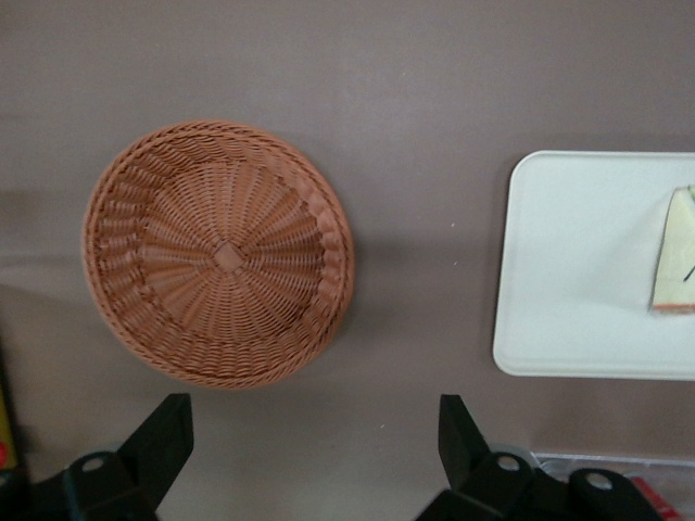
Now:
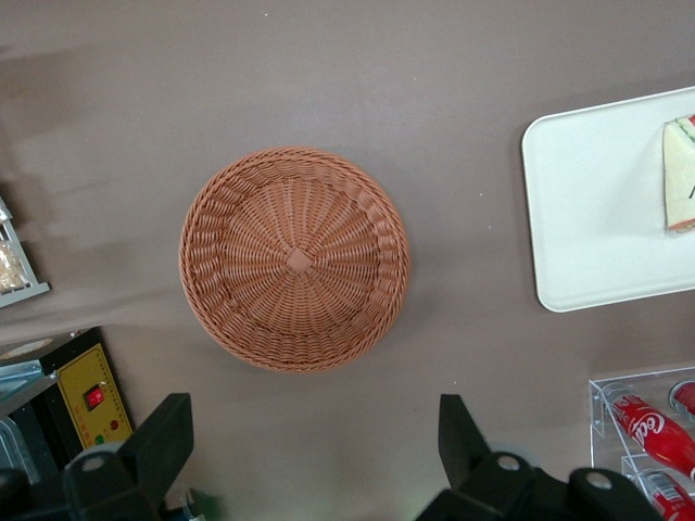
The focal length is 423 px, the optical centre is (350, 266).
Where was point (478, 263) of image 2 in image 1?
[434, 301]
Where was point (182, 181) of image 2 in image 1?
[109, 136]
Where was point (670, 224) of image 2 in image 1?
[655, 302]
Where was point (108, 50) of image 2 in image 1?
out of view
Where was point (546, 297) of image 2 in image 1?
[502, 355]
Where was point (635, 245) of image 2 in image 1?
[612, 318]
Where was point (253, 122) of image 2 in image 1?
[204, 84]
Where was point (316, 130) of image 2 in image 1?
[277, 110]
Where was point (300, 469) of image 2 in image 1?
[193, 485]
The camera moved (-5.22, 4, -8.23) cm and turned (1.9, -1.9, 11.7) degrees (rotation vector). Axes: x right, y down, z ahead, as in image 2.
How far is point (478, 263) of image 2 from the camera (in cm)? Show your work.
Match in image 1: (434, 301)
Lens distortion: small
Without the rotation = (434, 301) rotated by (-1.9, 1.9, -11.7) degrees = (456, 296)
Parallax in y = 296 − 263 = 33 px
Pixels from centre = 296 − 266 = 30 px
Depth = (focal length × move down − pixels from centre × move ahead) / parallax = (423 × 4 − 30 × (-8.23)) / 33 = (1692 − (-246.9)) / 33 = 1938.9 / 33 = 58.8 cm
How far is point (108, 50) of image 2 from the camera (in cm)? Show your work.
Match in image 1: out of view, so can't triangulate
Estimated depth ≈ 53.7 cm
